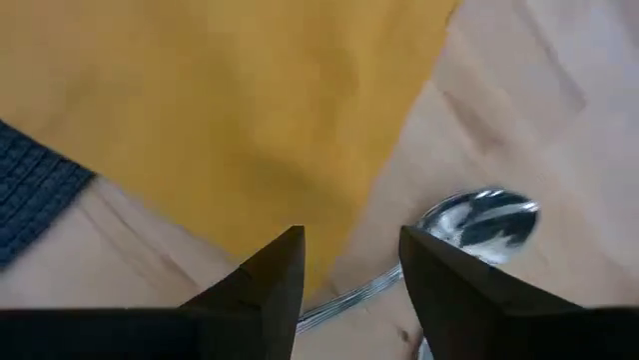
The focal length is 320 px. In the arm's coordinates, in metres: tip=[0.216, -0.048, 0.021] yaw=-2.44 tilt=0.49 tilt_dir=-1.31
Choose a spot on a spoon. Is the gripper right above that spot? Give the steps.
Spoon: pixel (482, 220)
Where the gripper would land: (328, 228)
Error right in the picture ≈ 0.067 m
Error up in the picture ≈ 0.004 m
Picture right, in the arm's axes = (cos(yaw), sin(yaw)) = (cos(-2.44), sin(-2.44)) = (-0.764, -0.645)
Picture up, in the arm's axes = (-sin(yaw), cos(yaw)) = (0.645, -0.764)
Move = error right · picture right + error up · picture up = 0.067 · (-0.764, -0.645) + 0.004 · (0.645, -0.764) = (-0.049, -0.046) m
New position = tip + move = (0.216, -0.048) + (-0.049, -0.046) = (0.167, -0.094) m
Length of the move = √((-0.049)² + (-0.046)²) = 0.067 m
Lined up (within 0.02 m)? 0.067 ≥ 0.02, so no
